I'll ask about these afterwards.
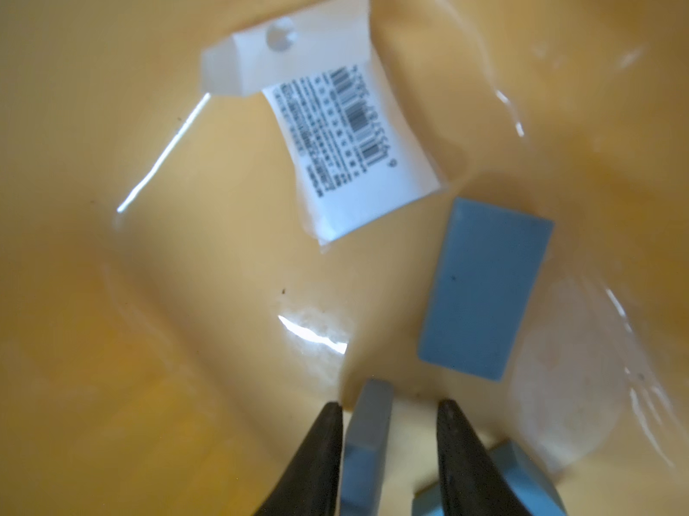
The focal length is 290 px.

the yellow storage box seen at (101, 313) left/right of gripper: Left
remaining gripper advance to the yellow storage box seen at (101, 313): 0.5 inches
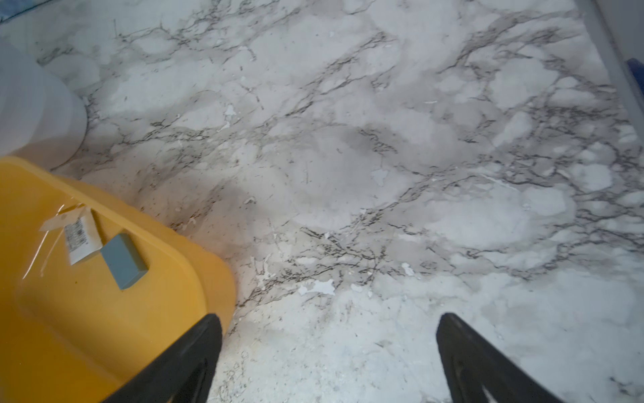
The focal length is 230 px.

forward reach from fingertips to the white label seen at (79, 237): 4.7 inches
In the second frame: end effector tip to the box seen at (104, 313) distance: 9.9 inches
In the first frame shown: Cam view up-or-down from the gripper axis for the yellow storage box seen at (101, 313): Up
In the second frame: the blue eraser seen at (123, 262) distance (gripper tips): 8.8 inches
